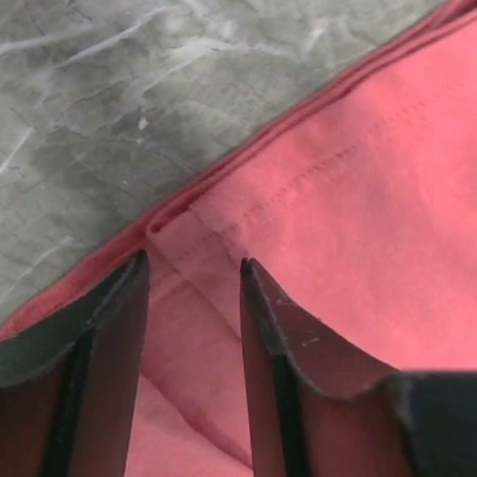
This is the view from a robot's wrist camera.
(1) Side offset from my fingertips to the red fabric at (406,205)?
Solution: Around 0.066m right.
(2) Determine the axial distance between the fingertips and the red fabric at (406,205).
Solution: Close to 0.024m.
